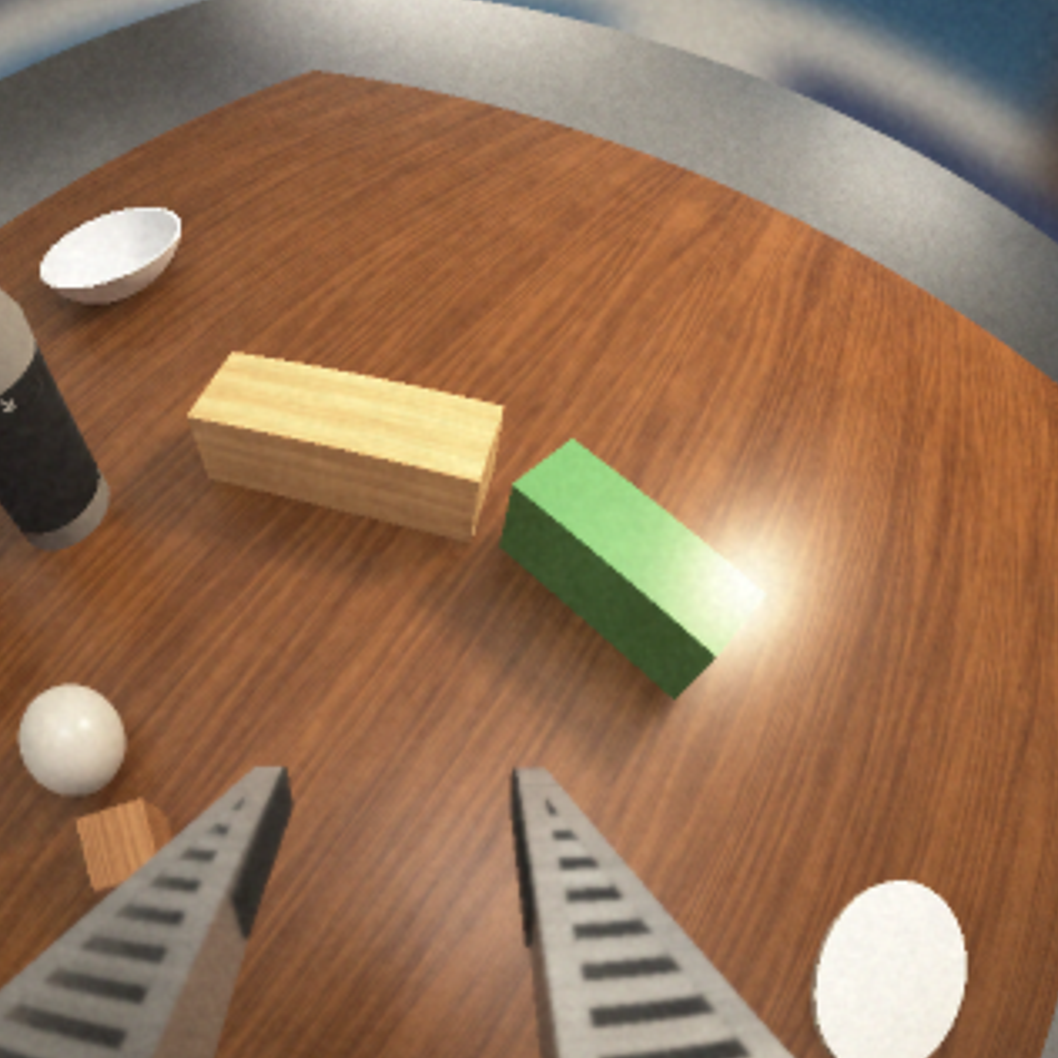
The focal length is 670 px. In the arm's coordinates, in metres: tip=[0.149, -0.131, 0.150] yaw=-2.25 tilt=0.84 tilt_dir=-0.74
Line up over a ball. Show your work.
Ball: at (71, 741)
Where the gripper would land if lowered straight down: (406, 875)
Offset right in the picture ≈ -0.119 m
Offset up in the picture ≈ 0.033 m
Picture right, in the arm's axes = (cos(yaw), sin(yaw)) = (cos(-2.25), sin(-2.25)) = (-0.628, -0.778)
Picture up, in the arm's axes = (-sin(yaw), cos(yaw)) = (0.778, -0.628)
Move = offset right * picture right + offset up * picture up = -0.119 * (-0.628, -0.778) + 0.033 * (0.778, -0.628) = (0.100, 0.072) m
Target = tip + move = (0.149, -0.131) + (0.100, 0.072) = (0.249, -0.059) m
Distance to move = sqrt(0.100^2 + 0.072^2) = 0.123 m
Lined up before the move (within 0.02 m)? 0.123 >= 0.02, so no
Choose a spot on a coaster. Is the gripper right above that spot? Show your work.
Coaster: at (888, 979)
Where the gripper would land if lowered straight down: (406, 875)
Offset right in the picture ≈ 0.200 m
Offset up in the picture ≈ -0.063 m
Picture right, in the arm's axes = (cos(yaw), sin(yaw)) = (cos(-2.25), sin(-2.25)) = (-0.628, -0.778)
Picture up, in the arm's axes = (-sin(yaw), cos(yaw)) = (0.778, -0.628)
Move = offset right * picture right + offset up * picture up = 0.200 * (-0.628, -0.778) + (-0.063) * (0.778, -0.628) = (-0.175, -0.116) m
Target = tip + move = (0.149, -0.131) + (-0.175, -0.116) = (-0.026, -0.247) m
Distance to move = sqrt((-0.175)^2 + (-0.116)^2) = 0.210 m
Lined up (within 0.02 m)? 0.210 >= 0.02, so no
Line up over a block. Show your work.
Block: at (122, 842)
Where the gripper would land if lowered straight down: (406, 875)
Offset right in the picture ≈ -0.099 m
Offset up in the picture ≈ 0.001 m
Picture right, in the arm's axes = (cos(yaw), sin(yaw)) = (cos(-2.25), sin(-2.25)) = (-0.628, -0.778)
Picture up, in the arm's axes = (-sin(yaw), cos(yaw)) = (0.778, -0.628)
Move = offset right * picture right + offset up * picture up = -0.099 * (-0.628, -0.778) + 0.001 * (0.778, -0.628) = (0.063, 0.076) m
Target = tip + move = (0.149, -0.131) + (0.063, 0.076) = (0.212, -0.055) m
Distance to move = sqrt(0.063^2 + 0.076^2) = 0.099 m
Lined up before the move (within 0.02 m)? 0.099 >= 0.02, so no
